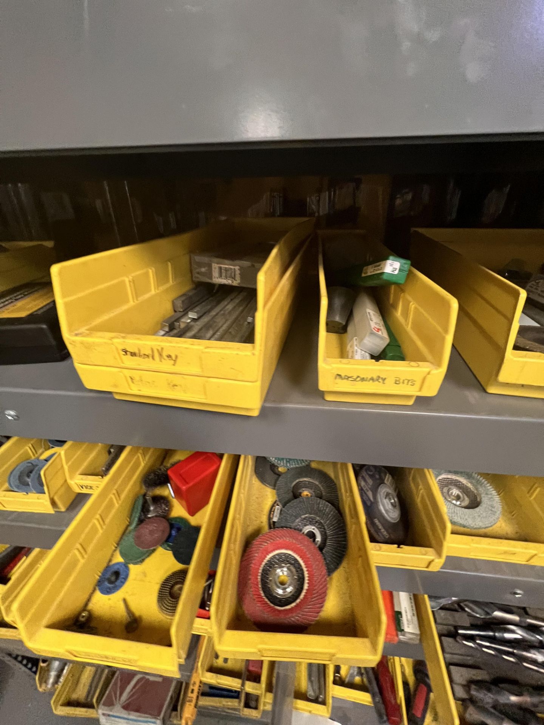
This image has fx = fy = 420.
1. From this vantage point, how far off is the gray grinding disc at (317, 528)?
Around 52.9 centimeters
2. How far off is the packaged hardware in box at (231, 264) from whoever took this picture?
Around 48.5 centimeters
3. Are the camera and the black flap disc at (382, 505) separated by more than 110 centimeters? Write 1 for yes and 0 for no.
0
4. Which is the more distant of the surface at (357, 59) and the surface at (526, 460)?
The surface at (526, 460)
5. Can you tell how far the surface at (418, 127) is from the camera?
Around 28.0 centimeters
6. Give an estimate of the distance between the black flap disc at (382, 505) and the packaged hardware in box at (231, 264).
Around 34.1 centimeters
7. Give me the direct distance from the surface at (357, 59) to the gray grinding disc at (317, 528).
Around 48.3 centimeters
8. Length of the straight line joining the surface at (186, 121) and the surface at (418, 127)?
Around 15.9 centimeters
